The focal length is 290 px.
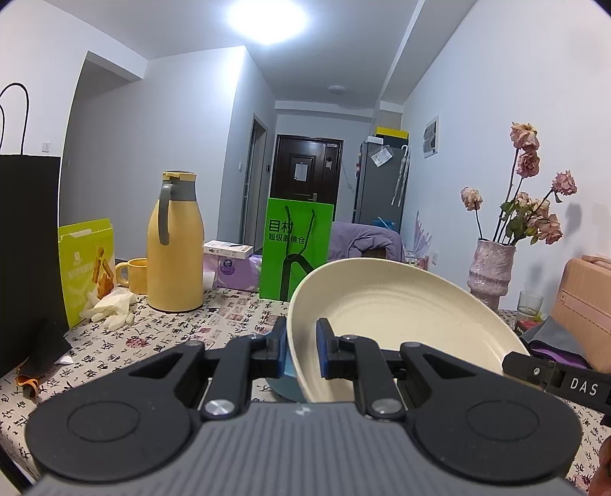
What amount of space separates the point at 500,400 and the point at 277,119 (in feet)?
17.896

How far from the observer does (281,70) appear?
3.294 metres

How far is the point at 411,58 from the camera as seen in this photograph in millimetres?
2194

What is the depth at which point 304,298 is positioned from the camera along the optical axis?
0.561 feet

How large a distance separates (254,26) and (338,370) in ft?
10.377

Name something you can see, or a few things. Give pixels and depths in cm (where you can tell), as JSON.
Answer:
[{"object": "blue dish", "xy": [285, 382]}, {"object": "big cream plate", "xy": [401, 324], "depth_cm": 19.9}, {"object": "green bag", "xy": [296, 248], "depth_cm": 74.9}, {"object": "yellow flask", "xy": [175, 244], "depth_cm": 56.8}, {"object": "calligraphy-print tablecloth", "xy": [237, 313], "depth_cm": 64.9}]

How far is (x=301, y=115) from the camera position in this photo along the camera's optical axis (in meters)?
4.802

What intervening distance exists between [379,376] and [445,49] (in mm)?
2803

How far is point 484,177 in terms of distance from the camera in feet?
4.439

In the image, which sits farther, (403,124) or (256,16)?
(403,124)

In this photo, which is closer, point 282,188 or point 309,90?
point 309,90

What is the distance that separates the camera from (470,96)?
145.1cm

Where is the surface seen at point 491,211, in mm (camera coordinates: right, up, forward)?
(999, 229, 1277)

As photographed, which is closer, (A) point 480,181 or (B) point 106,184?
(A) point 480,181

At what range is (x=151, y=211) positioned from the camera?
2.951 m

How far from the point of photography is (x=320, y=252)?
747mm

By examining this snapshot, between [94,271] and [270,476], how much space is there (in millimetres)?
654

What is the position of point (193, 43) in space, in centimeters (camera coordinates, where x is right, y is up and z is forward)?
(-128.6, 243.6, 244.5)
